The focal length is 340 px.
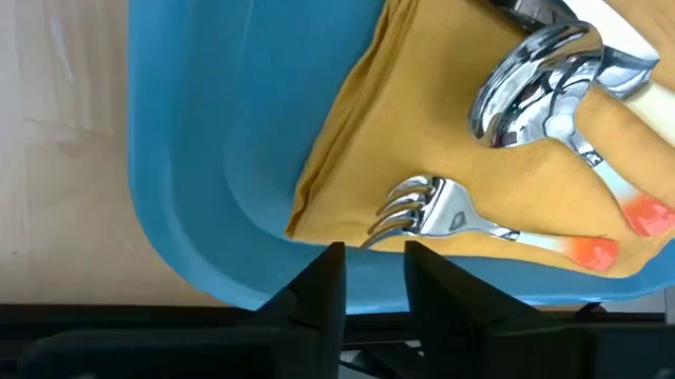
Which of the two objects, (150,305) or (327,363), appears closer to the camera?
(327,363)

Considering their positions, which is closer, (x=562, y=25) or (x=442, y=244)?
(x=562, y=25)

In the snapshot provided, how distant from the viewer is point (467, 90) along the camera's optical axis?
0.093 meters

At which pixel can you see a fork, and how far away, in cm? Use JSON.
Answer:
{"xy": [443, 215], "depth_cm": 12.2}

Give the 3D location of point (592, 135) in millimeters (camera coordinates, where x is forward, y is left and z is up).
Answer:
(120, -90, 21)

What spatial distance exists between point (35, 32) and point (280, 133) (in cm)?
5.2

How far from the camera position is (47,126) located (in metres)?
0.077

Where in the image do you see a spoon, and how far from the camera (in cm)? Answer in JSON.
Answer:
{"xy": [538, 90], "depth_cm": 9.2}

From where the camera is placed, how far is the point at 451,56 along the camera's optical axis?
85 mm

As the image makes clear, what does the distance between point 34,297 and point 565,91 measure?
0.173 meters

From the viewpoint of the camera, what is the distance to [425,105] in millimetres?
91

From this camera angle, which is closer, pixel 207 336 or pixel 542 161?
pixel 207 336

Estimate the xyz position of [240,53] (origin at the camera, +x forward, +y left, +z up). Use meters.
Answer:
(0.075, 0.022, 0.031)

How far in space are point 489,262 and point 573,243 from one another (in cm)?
4.4

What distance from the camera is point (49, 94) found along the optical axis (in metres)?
0.073

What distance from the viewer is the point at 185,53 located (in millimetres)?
65

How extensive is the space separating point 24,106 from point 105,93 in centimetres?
1.6

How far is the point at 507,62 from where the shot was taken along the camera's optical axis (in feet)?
0.278

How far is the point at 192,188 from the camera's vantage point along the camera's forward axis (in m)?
0.084
